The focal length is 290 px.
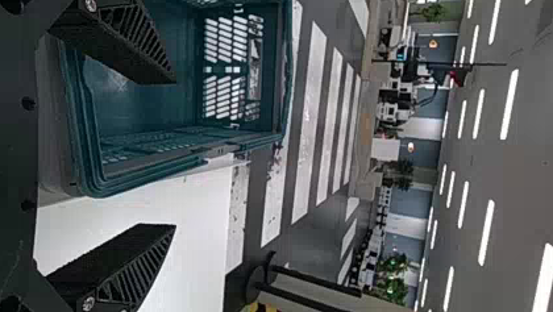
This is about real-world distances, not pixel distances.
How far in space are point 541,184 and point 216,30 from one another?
469.5cm

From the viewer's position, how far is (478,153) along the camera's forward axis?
22.012 feet

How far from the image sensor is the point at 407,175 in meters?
14.140

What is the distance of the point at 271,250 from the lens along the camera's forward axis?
9.351ft

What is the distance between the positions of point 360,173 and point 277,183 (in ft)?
15.366

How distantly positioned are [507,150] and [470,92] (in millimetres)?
4488

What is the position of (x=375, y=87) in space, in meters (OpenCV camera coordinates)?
(2.566, -1.769, 7.334)

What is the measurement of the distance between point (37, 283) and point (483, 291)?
6.595m

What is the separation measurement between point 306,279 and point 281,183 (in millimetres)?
941

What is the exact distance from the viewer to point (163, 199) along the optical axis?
438mm

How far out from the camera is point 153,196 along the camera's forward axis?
41.7 cm

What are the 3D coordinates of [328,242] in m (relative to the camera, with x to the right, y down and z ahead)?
(0.958, 1.601, 5.257)

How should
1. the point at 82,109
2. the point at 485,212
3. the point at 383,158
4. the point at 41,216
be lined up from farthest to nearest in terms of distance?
the point at 383,158 → the point at 485,212 → the point at 41,216 → the point at 82,109

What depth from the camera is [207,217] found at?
0.542 metres

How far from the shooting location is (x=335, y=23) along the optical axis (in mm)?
3752

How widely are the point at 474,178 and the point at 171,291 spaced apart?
26.081 ft

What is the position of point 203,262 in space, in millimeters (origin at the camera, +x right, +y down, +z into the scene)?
(-140, 205, 549)

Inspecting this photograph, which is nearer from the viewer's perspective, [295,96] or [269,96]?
[269,96]

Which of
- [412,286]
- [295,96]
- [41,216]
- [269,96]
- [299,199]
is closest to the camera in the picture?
[41,216]

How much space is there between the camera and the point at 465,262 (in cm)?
637.0

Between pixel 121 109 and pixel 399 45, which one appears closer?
pixel 121 109

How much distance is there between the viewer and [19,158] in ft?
0.435

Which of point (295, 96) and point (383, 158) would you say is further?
point (383, 158)
